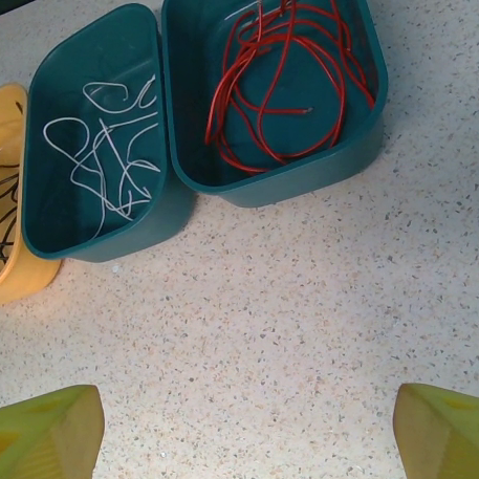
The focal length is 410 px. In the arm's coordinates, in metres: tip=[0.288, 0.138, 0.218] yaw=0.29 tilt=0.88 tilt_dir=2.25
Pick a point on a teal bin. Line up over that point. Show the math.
Teal bin: at (115, 52)
Where the gripper would land: (379, 399)
Offset right in the image ≈ -0.225 m
Offset up in the image ≈ 0.354 m
Image right, in the arm's axes = (cos(yaw), sin(yaw)) = (cos(0.29), sin(0.29)) = (0.958, 0.286)
Image up, in the arm's axes = (-sin(yaw), cos(yaw)) = (-0.286, 0.958)
Move = offset right · image right + offset up · image up = -0.225 · (0.958, 0.286) + 0.354 · (-0.286, 0.958) = (-0.317, 0.275) m
Target = tip + move = (0.288, 0.138) + (-0.317, 0.275) = (-0.029, 0.413) m
Distance to move = √((-0.317)² + 0.275²) = 0.420 m
Already lined up (within 0.02 m)? 0.420 ≥ 0.02, so no
